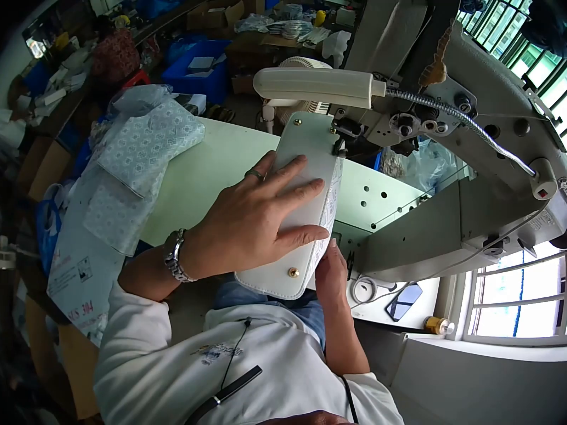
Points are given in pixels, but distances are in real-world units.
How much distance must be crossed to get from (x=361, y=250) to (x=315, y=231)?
527 mm

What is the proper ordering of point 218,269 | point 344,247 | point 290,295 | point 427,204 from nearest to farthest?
point 218,269, point 290,295, point 427,204, point 344,247

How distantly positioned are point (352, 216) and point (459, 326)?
60.3 cm

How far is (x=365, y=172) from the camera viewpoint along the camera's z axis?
0.81m

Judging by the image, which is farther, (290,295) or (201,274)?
(290,295)

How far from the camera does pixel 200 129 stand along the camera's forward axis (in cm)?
73.0

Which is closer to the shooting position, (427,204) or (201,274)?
(201,274)

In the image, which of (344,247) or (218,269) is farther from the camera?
(344,247)

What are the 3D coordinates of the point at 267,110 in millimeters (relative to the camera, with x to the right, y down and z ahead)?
(-71, -441, 864)

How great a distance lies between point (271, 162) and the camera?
0.929ft

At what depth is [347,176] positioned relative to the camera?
0.81 meters

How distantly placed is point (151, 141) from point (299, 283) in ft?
2.26

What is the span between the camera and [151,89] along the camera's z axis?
2.667 feet

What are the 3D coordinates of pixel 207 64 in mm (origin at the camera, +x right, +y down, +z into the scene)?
(-764, -1461, 1695)

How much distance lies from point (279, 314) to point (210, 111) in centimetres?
147.0

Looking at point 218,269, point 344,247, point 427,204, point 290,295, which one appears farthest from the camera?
point 344,247

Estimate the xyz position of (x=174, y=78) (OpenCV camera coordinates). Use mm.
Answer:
(-980, -1190, 1486)

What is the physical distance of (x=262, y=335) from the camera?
0.40 meters

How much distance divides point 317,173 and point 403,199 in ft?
2.20

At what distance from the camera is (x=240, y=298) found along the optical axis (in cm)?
61.1

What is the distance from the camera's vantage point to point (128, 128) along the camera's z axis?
24.85 inches

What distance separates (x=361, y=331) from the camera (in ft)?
3.33

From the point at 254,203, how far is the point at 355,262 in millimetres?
581
